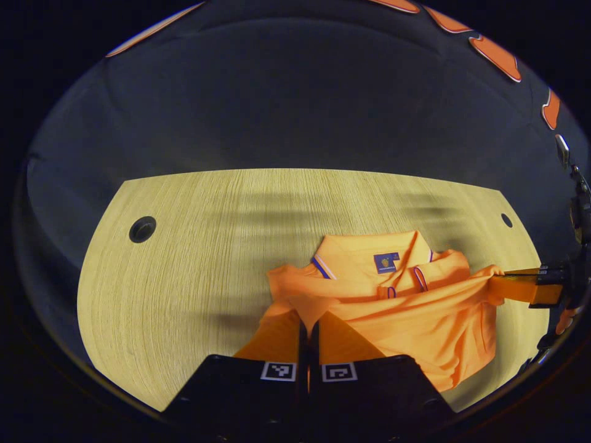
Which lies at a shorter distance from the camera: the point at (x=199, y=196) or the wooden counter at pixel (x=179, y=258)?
the wooden counter at pixel (x=179, y=258)
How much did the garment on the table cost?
I can't tell its price from the photo.
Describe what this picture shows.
A wide-angle view shows an orange collared shirt lying on a light wood-grain table, with a gripper's orange-tipped jaws in front and another gripper holding the shirt on the right.
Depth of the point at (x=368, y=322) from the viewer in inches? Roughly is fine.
about 6 inches
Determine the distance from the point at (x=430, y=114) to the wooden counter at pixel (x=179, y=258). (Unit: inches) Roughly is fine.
about 18 inches
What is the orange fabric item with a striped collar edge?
It is an orange collared shirt.
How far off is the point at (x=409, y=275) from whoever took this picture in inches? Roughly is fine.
about 9 inches
